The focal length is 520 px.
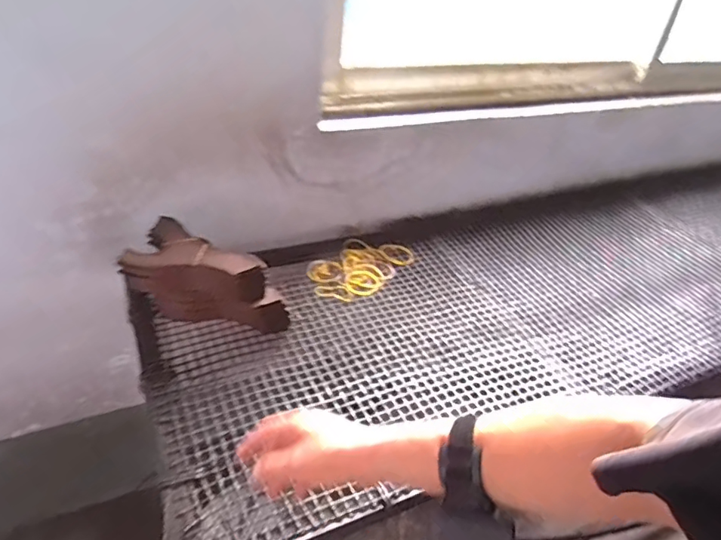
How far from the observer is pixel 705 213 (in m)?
1.420

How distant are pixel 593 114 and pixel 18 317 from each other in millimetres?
1402

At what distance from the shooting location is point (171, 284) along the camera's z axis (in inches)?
32.79

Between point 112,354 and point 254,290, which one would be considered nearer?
point 254,290

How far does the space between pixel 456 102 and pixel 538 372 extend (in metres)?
0.615

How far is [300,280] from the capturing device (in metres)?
1.022

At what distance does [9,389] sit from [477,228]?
3.521ft

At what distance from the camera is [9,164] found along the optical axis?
1.041 meters

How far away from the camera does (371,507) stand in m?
0.670

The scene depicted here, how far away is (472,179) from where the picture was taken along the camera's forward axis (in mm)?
1269

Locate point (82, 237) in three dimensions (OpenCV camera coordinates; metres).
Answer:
(-0.509, -0.060, 0.956)

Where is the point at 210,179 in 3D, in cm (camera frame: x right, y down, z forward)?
(-29.2, -17.5, 101.2)

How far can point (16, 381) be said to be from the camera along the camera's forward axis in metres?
1.070

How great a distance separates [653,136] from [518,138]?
0.557 meters

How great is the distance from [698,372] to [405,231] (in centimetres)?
62.6

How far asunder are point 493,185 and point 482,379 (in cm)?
60.5

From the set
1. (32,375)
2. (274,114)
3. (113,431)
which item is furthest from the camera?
(113,431)

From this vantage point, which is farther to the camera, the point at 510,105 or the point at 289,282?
the point at 510,105

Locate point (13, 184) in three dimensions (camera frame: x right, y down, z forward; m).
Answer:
(-0.697, -0.172, 1.048)

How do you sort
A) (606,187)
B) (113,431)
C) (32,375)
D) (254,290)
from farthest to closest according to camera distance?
(606,187) → (113,431) → (32,375) → (254,290)

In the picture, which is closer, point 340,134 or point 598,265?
point 340,134

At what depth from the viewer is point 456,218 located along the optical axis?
1.280 metres

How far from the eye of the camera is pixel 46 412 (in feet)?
3.623
